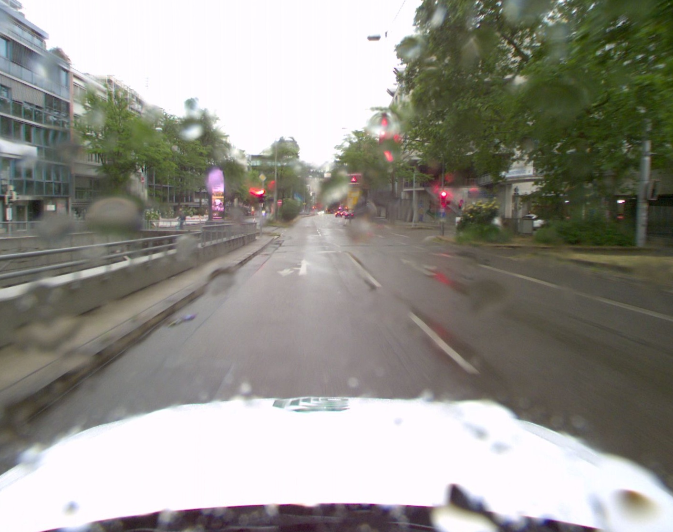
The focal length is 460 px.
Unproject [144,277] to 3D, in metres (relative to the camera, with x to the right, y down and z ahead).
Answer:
(-3.85, 0.22, 8.99)

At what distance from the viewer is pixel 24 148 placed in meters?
35.5

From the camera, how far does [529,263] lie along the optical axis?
1554 cm

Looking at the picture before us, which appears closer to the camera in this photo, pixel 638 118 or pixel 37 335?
pixel 37 335

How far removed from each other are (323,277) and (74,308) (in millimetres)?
6690

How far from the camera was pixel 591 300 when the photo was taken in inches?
354

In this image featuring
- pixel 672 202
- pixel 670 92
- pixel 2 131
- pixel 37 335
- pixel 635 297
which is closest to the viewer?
pixel 37 335

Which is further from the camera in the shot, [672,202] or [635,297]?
[672,202]

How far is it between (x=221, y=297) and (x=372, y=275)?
5039 millimetres

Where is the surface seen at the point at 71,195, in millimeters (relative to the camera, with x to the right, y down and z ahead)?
(-26925, -6958, 44442)

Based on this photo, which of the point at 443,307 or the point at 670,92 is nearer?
the point at 443,307

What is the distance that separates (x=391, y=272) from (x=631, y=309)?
6145mm

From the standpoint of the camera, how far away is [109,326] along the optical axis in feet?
18.6

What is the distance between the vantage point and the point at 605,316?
773 cm

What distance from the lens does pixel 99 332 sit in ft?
17.9

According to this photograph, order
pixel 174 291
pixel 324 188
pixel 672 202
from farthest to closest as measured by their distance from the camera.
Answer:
pixel 324 188 > pixel 672 202 > pixel 174 291

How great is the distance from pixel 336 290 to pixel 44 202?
41.1 metres

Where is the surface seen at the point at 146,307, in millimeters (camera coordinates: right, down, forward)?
(-2911, 621, 6931)

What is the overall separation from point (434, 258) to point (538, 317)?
981cm

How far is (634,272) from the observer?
39.4 ft

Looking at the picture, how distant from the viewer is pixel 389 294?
376 inches

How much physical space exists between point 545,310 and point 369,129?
1731 inches

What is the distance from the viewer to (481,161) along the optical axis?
28.6 metres
